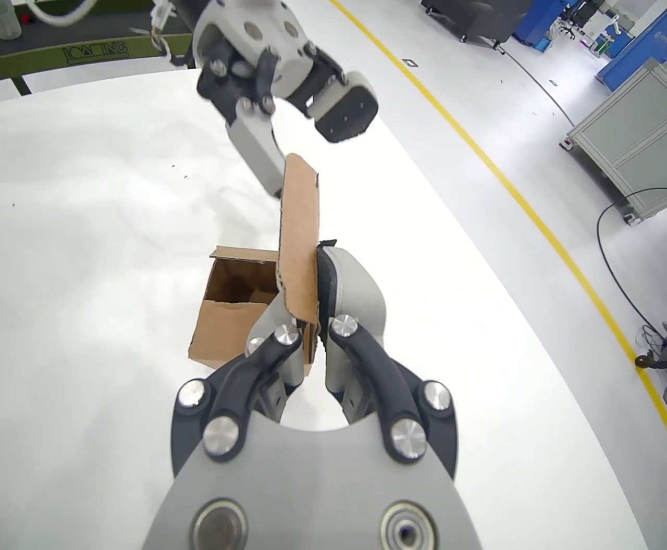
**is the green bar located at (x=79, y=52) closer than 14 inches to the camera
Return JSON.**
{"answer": false}

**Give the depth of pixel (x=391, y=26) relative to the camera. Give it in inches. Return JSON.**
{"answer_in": 90}

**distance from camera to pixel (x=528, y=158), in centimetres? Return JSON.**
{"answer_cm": 184}

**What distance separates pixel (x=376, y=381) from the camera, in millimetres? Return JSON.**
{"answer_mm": 68}

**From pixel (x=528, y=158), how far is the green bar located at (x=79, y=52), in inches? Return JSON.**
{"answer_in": 104}

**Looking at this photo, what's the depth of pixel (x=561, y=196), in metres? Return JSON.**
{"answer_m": 1.74}

